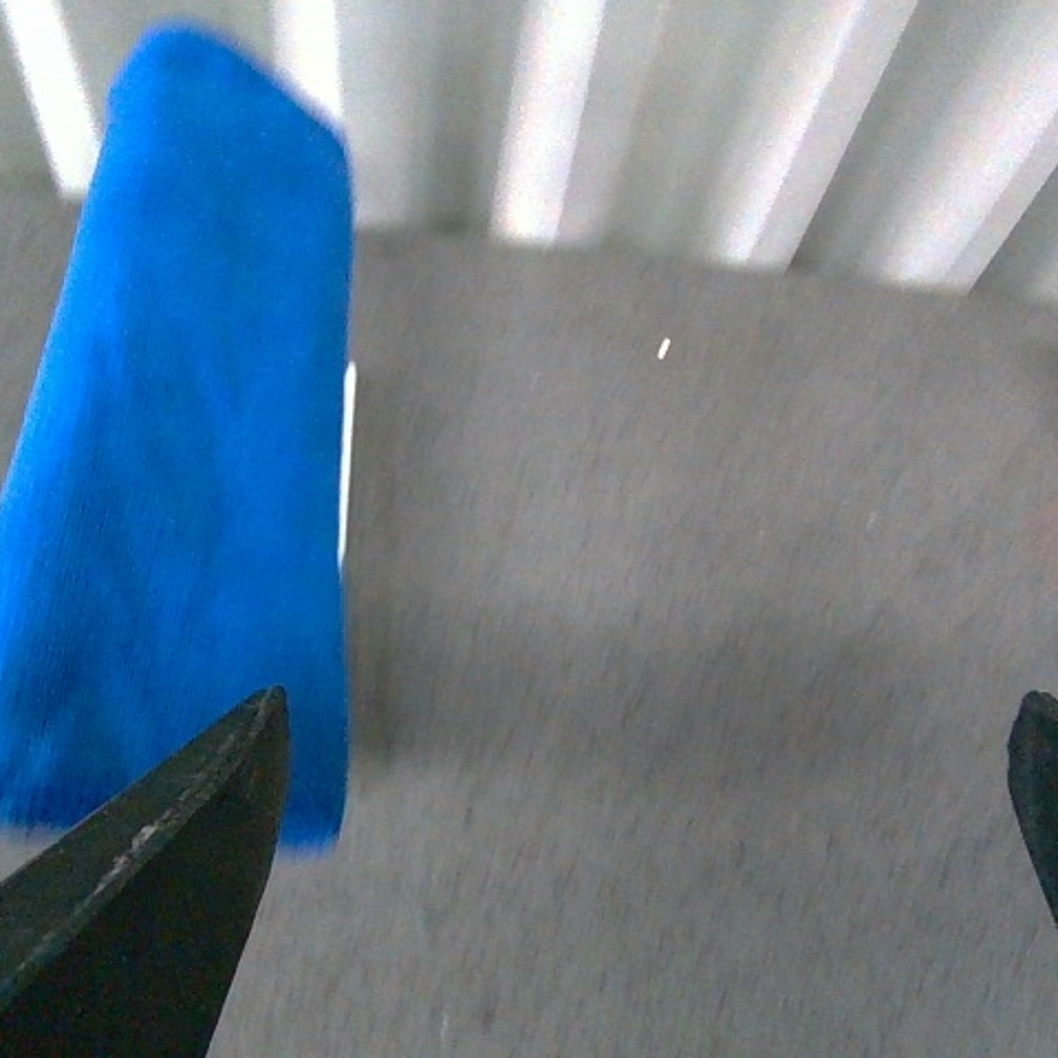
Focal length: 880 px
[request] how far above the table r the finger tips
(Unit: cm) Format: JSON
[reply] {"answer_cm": 27.0}
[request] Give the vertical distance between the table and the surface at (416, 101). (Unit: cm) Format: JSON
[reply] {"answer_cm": 8.9}
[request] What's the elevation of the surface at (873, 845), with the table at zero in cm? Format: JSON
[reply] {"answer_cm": 0.0}
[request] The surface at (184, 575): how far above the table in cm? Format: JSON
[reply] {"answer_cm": 12.9}
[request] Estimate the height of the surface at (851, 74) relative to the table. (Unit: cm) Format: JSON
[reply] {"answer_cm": 14.9}
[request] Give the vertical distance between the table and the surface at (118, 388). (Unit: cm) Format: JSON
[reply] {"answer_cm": 15.2}
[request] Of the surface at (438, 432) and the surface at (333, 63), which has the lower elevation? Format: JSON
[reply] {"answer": "surface at (438, 432)"}
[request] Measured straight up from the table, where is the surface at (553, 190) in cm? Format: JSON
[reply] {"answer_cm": 4.7}
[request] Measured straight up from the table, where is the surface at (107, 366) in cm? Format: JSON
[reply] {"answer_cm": 15.4}
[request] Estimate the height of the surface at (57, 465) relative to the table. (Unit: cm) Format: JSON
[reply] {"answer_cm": 15.4}
